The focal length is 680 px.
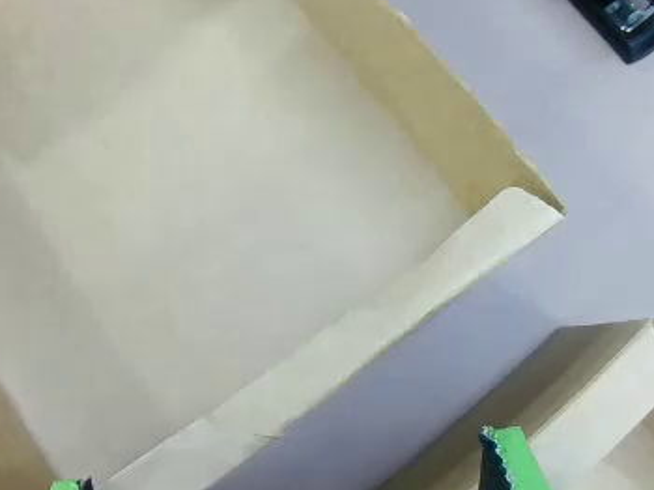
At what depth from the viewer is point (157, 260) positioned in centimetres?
24.5

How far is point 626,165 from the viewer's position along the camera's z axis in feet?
0.794

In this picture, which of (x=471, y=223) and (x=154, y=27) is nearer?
(x=471, y=223)

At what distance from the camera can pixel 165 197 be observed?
24.8 centimetres

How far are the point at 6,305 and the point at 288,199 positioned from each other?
4.68 inches

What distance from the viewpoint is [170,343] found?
241 mm

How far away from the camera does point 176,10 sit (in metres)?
0.257

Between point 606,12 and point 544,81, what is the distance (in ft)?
0.129

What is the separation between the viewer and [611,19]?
241 millimetres

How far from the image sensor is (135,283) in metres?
0.244

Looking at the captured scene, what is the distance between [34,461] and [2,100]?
0.148 meters

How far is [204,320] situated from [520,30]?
164 mm

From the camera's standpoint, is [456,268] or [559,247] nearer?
[456,268]

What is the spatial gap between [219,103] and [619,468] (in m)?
0.204

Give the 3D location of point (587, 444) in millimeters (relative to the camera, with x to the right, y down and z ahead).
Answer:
(60, 44, 142)

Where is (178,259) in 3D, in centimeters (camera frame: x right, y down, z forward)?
(-5.4, 0.5, 24.5)

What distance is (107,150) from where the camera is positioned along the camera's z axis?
0.825ft

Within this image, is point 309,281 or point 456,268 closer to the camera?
point 456,268

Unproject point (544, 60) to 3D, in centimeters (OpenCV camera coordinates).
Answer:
(8.5, -7.2, 24.9)

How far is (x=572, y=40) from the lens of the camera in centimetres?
25.0

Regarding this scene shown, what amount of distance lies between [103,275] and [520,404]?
0.514ft
